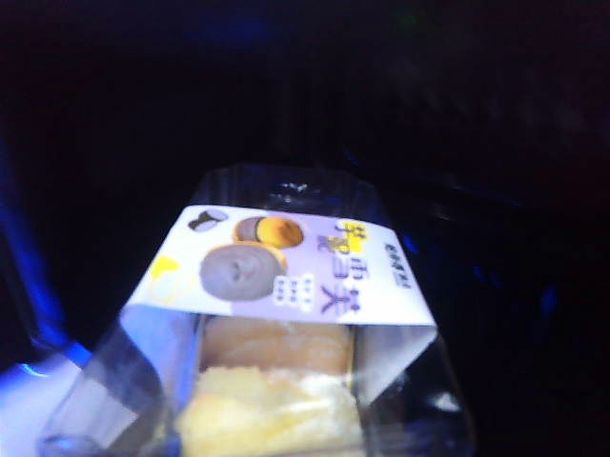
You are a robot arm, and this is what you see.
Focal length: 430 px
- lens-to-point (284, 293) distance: 0.090 m.
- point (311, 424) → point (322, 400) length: 0.005 m.
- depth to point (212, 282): 0.090 m.
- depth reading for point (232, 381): 0.087 m.
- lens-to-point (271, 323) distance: 0.085 m.
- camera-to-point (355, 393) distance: 0.087 m.
